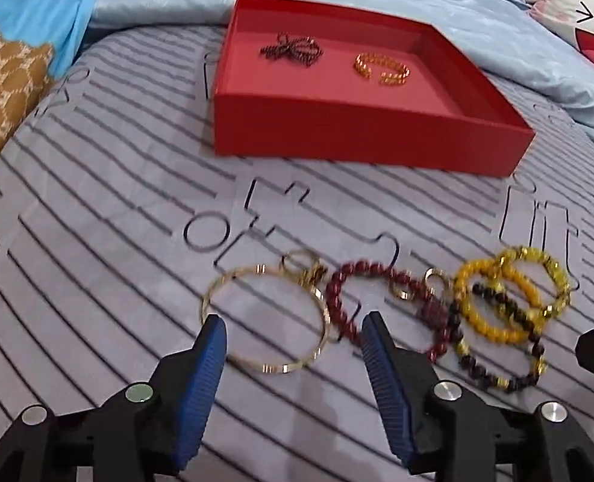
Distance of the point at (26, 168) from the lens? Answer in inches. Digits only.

8.0

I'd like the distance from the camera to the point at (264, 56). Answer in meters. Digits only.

0.339

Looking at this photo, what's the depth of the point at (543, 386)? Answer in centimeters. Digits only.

16.5

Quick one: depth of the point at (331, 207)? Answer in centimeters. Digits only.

22.3

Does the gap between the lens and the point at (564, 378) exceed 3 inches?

Yes.

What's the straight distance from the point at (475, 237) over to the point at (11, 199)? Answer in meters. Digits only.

0.305

